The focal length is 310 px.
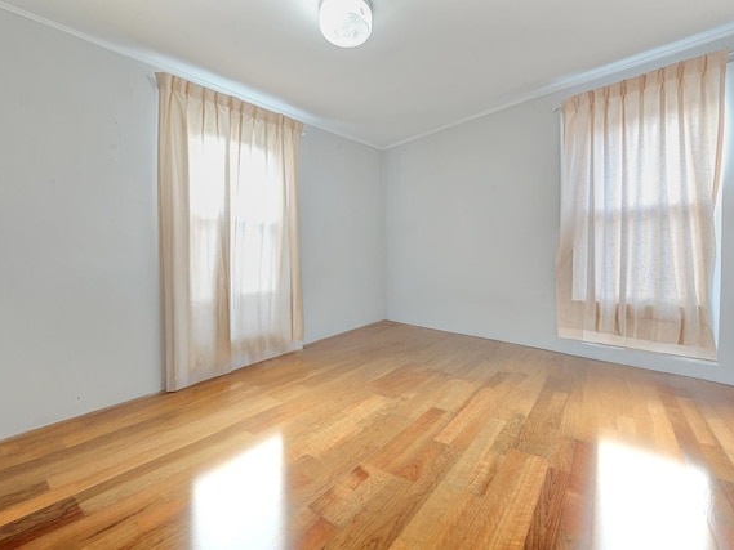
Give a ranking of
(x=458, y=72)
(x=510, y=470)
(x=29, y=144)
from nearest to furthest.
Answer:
1. (x=510, y=470)
2. (x=29, y=144)
3. (x=458, y=72)

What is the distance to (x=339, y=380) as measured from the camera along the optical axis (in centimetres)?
238

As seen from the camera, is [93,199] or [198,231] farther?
[198,231]

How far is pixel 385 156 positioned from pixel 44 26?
3.22m

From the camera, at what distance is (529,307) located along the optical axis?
3.05 m

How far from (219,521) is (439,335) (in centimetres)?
280

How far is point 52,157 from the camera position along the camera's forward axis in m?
1.76

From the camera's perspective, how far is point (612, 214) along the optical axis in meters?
2.45

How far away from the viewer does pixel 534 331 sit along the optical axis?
9.95 feet

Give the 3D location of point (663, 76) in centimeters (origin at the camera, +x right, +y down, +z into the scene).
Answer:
(211, -141, 220)

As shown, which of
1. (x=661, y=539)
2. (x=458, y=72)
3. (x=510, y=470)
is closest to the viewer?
(x=661, y=539)

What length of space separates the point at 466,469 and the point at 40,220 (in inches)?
102

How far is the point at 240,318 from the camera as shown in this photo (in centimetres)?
262

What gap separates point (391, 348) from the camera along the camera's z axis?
3.14m

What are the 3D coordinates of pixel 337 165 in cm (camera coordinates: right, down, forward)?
(-35, -128, 358)

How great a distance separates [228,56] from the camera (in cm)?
213

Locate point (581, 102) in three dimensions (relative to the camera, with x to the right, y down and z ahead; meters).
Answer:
(1.78, -1.44, 2.56)

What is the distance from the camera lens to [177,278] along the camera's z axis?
217 cm

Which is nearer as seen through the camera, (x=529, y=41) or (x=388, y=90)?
(x=529, y=41)

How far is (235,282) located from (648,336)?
3.26 metres

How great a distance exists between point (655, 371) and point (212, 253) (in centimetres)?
361

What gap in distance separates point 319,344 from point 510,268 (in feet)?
7.07

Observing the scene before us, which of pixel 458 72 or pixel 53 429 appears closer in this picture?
pixel 53 429
